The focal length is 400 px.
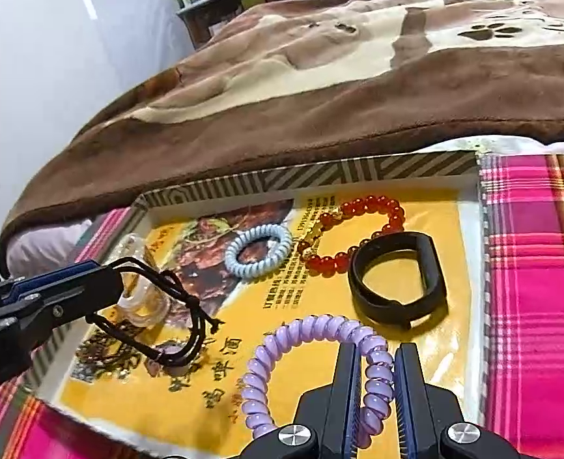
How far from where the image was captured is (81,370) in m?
0.29

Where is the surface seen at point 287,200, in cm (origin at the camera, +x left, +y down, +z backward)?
(-0.4, -2.4, -34.1)

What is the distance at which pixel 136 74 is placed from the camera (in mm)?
1866

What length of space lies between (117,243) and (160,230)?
0.05 m

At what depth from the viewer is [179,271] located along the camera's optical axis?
1.078 feet

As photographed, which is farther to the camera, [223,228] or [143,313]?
[223,228]

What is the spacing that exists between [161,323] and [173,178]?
12.23 inches

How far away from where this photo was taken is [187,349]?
251 millimetres

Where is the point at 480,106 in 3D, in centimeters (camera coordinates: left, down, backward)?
(-24.6, -16.3, -45.3)

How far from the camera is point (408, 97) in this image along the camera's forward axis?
0.55m

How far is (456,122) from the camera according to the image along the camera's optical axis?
42.7cm

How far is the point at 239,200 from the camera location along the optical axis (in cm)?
36.2

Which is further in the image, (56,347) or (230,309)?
(56,347)

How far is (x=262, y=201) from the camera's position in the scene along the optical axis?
353 mm

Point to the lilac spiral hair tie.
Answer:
[310, 373]

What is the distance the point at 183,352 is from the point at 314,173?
0.545ft

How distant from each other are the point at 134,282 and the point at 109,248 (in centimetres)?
10.1

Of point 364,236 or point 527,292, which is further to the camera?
point 364,236
